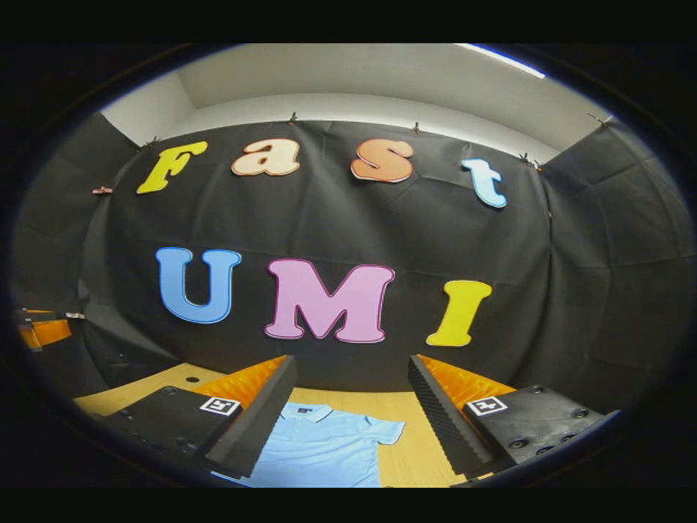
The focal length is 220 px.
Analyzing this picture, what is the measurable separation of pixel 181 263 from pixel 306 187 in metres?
0.536

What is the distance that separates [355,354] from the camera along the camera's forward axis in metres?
0.678

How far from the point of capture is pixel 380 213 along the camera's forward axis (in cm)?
66.7

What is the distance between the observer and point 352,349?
26.68 inches

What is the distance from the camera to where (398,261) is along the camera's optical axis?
0.674 meters

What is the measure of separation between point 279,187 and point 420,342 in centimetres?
75.4

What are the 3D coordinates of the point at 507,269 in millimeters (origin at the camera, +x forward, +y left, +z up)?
(675, -613, -17)

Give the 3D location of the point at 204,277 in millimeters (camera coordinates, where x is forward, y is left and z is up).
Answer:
(654, 515, -51)

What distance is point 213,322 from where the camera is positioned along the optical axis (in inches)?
26.22

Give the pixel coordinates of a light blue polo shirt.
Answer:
(322,447)

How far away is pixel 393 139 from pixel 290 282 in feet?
2.223

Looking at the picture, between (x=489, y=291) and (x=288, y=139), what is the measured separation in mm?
979

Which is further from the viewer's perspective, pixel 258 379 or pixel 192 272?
pixel 192 272

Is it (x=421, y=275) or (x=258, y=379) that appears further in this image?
(x=421, y=275)

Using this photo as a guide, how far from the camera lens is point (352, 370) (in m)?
0.682

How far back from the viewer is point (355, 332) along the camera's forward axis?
66.8 centimetres

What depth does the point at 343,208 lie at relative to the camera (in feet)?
2.163
